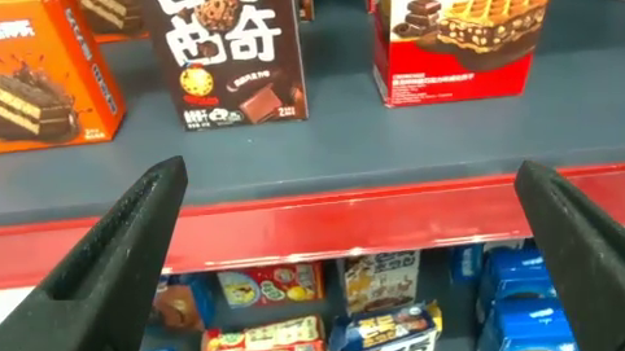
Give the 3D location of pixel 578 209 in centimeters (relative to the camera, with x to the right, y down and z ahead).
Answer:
(6.5, 0.8, 10.1)

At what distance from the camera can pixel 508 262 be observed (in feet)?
1.72

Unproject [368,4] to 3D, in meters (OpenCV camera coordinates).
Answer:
(0.058, -0.172, 0.436)

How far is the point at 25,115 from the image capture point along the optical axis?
0.29m

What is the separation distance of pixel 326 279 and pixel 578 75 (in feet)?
1.53

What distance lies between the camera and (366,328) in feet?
1.50

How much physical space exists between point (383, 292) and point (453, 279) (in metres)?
0.14

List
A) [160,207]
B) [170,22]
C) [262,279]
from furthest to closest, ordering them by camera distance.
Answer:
1. [262,279]
2. [170,22]
3. [160,207]

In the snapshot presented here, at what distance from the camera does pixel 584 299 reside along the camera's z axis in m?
0.09

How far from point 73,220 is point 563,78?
0.36 metres

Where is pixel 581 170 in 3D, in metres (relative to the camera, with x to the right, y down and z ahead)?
(0.159, -0.003, 0.248)

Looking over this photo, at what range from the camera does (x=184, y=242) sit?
257 millimetres

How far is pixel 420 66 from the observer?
28.7 cm

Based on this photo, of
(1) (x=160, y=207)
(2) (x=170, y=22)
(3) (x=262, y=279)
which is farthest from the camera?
(3) (x=262, y=279)

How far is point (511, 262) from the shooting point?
523mm

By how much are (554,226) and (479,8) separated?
19.9cm

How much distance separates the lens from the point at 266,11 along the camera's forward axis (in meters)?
0.25

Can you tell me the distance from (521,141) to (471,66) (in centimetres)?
6.2

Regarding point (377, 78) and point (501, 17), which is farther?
point (377, 78)

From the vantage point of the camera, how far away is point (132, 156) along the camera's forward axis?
11.62 inches

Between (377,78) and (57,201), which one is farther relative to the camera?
(377,78)

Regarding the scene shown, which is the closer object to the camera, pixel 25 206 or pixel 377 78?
pixel 25 206

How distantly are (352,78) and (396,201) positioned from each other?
0.13 metres
